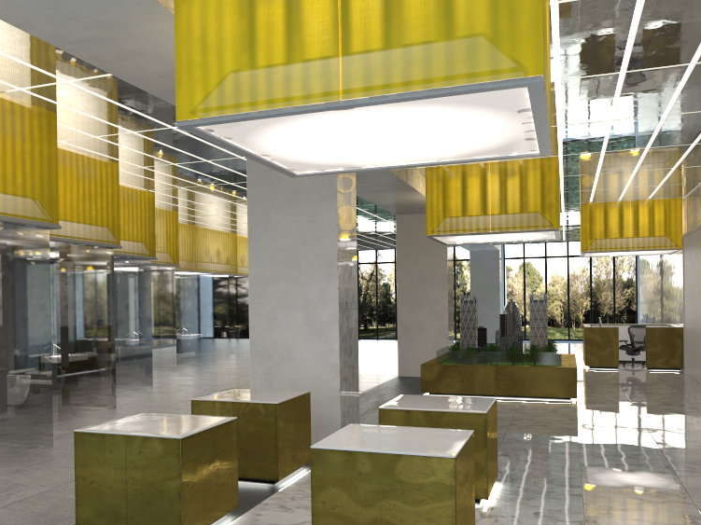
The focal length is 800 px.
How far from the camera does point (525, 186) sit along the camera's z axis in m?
20.9

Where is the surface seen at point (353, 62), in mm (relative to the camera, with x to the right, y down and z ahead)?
(4, -1646, 6865)

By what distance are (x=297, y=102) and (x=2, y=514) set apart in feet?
19.4

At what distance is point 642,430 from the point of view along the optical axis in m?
16.4

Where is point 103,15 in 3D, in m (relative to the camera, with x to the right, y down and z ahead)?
(-2.41, -2.45, 7.70)

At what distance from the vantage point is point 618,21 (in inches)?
431

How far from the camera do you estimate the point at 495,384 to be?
21.1 meters

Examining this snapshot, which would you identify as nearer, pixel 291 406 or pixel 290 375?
pixel 291 406

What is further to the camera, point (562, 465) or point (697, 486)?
point (562, 465)

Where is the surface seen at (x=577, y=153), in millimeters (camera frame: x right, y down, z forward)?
(5123, -2503, 20406)

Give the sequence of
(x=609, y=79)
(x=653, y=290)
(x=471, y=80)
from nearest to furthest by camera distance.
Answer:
(x=471, y=80) < (x=609, y=79) < (x=653, y=290)

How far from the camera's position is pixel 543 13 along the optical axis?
683 centimetres

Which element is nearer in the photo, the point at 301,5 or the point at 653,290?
the point at 301,5

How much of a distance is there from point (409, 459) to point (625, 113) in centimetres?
1104

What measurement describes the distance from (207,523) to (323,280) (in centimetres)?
609

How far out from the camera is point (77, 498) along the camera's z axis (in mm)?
7994

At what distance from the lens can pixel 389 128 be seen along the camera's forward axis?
7.97m

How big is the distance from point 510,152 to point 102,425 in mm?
5505

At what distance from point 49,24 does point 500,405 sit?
14.9 m

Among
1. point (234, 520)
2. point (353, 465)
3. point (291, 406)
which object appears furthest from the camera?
point (291, 406)

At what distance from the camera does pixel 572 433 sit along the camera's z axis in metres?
15.9

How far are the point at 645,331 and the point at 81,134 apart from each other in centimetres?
2206

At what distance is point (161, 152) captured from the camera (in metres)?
17.5
